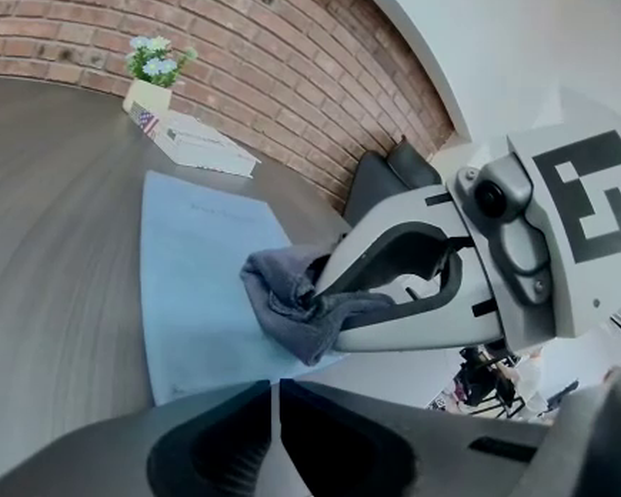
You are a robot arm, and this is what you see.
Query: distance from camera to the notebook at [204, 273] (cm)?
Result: About 12.8 centimeters.
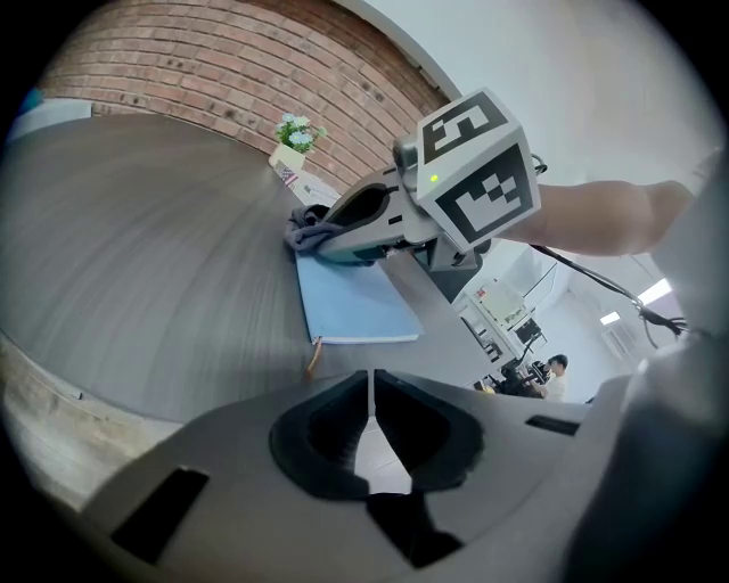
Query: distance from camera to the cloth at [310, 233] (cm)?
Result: About 15.7 centimeters.
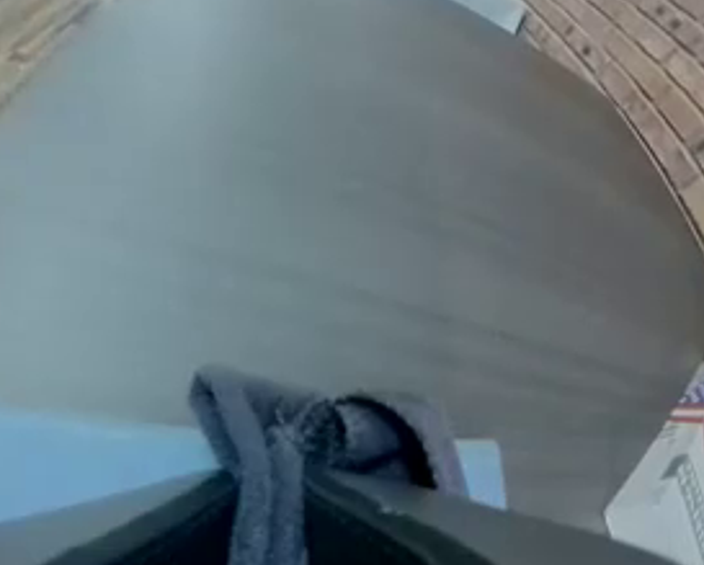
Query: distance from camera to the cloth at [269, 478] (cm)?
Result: About 9.4 centimeters.
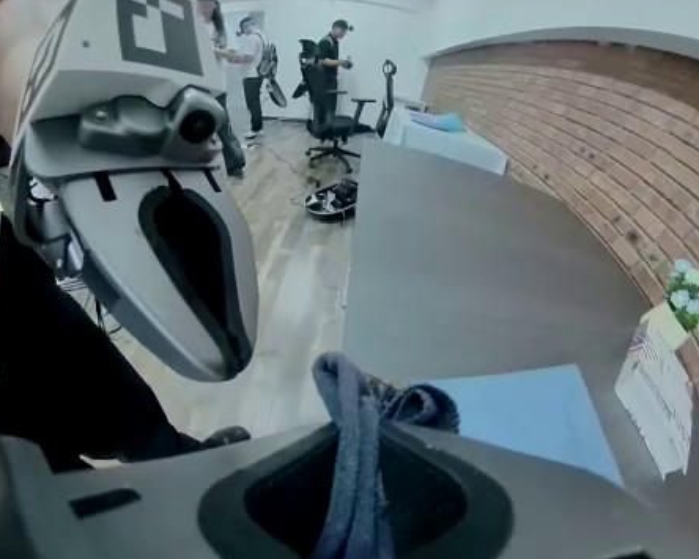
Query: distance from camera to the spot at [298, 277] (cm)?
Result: About 128.2 centimeters.
